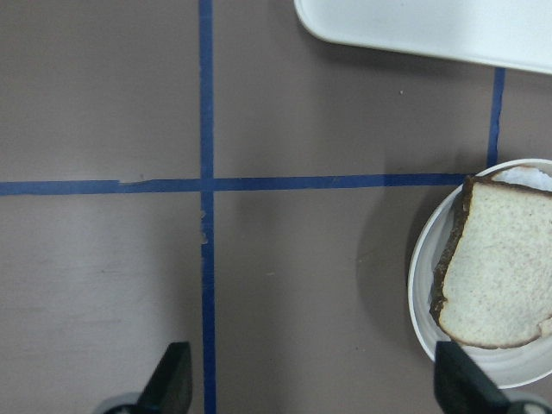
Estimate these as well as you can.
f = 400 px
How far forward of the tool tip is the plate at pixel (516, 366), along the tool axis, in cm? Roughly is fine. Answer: 18
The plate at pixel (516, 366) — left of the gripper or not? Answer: No
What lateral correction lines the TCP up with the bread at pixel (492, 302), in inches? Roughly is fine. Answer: 6 to the right
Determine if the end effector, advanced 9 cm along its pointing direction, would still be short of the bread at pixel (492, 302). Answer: Yes
